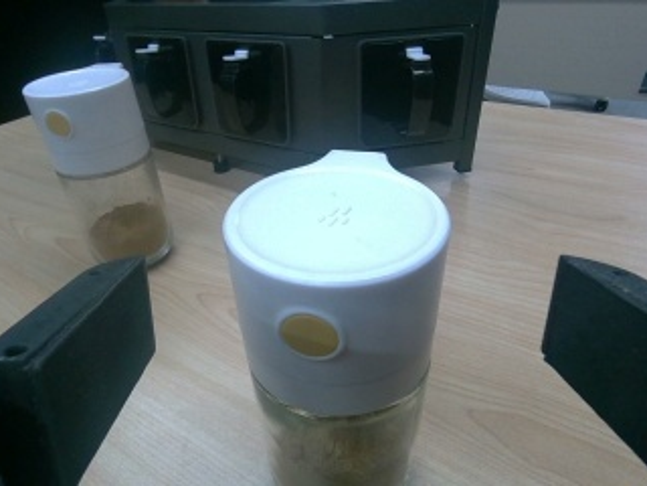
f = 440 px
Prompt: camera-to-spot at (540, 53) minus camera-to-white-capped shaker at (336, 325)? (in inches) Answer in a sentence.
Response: The additional distance from the camera to the spot at (540, 53), beyond the white-capped shaker at (336, 325), is 55.5 inches.

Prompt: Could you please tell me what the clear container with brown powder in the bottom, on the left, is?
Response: A spice jar

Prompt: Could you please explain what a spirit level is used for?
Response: A spirit level is used to check whether a surface is perfectly horizontal or vertical.

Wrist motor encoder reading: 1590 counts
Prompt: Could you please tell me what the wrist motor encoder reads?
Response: The wrist motor encoder reads 1590 counts.

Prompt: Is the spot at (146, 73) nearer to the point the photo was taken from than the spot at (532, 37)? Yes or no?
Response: Yes.

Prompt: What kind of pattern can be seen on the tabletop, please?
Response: Light wood grain

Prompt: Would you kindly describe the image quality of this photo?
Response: The photo is somewhat soft and grainy, with fairly dim indoor lighting.

